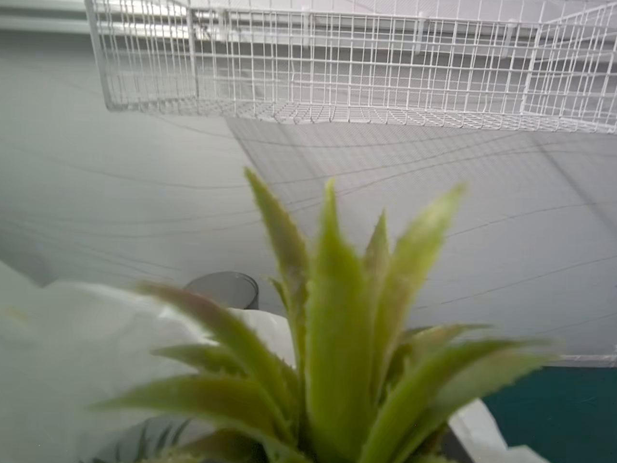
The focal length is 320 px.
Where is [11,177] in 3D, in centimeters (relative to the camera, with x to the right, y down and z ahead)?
(-39.3, -6.9, 45.7)

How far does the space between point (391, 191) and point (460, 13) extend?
0.642 ft

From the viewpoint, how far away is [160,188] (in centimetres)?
44.9

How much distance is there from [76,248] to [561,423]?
68.5 cm

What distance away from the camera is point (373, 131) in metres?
0.389

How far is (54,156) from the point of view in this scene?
44.5 centimetres

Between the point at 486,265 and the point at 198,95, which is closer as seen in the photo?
the point at 198,95

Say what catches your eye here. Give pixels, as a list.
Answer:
- crown (333, 335)

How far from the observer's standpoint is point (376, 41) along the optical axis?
1.090ft

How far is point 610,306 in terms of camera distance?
0.445m

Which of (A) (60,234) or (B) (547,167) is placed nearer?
(B) (547,167)

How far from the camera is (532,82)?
33.9cm

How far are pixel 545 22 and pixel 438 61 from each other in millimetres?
113

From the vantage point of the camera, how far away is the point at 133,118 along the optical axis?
419 millimetres

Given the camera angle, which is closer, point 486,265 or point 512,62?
point 512,62

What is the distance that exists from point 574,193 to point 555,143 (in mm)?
71

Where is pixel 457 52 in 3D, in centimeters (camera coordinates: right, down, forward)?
(16.2, -18.0, 33.2)

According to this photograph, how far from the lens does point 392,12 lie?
32.7cm
